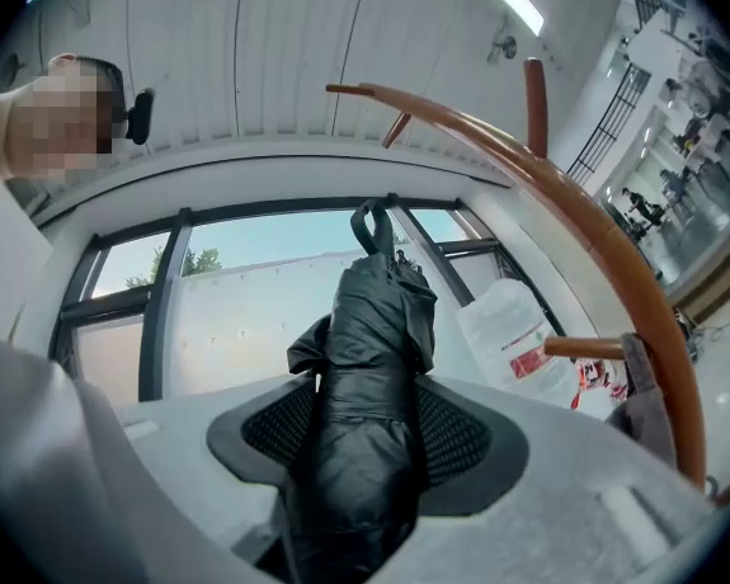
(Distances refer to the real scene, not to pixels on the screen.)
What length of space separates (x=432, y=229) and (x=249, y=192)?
5.335 ft

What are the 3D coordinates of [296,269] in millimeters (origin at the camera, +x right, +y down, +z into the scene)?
(-399, -127, 1071)

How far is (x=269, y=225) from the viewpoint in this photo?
1.27 m

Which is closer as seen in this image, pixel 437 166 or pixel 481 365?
pixel 481 365

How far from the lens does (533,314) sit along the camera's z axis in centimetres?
42.8

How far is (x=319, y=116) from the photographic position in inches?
43.05

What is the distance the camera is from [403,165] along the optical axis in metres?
1.45

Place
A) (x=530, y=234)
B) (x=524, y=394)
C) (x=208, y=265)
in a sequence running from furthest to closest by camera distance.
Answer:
1. (x=530, y=234)
2. (x=208, y=265)
3. (x=524, y=394)

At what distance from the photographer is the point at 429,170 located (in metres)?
1.58

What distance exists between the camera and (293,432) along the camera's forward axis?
77 mm

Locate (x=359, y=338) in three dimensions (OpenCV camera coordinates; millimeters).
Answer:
(-3, 25, 102)

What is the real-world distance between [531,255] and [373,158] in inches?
64.12

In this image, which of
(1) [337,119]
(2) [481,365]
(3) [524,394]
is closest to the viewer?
(3) [524,394]

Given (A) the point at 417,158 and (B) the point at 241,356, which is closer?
(B) the point at 241,356

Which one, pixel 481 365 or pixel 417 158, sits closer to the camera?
pixel 481 365

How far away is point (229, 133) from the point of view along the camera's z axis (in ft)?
3.09

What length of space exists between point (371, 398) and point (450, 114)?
0.925 feet

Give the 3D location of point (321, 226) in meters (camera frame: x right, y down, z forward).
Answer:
(-0.326, -0.490, 1.370)

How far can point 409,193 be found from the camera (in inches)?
67.41

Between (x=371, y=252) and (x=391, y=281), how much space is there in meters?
0.04

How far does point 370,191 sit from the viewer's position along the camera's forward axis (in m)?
1.55

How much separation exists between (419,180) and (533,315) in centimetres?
166.5

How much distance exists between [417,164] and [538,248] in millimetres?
1343
